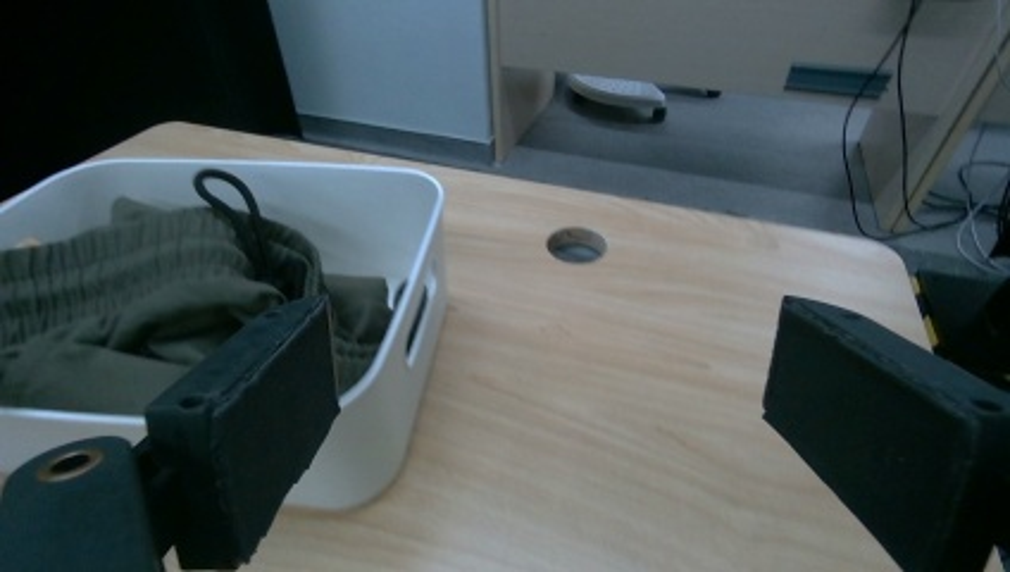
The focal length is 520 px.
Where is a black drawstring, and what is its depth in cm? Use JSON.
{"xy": [246, 225], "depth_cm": 30.5}
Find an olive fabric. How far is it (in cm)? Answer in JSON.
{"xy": [127, 296], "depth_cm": 27.5}
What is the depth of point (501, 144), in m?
1.715
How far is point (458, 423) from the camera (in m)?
0.309
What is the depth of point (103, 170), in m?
0.363
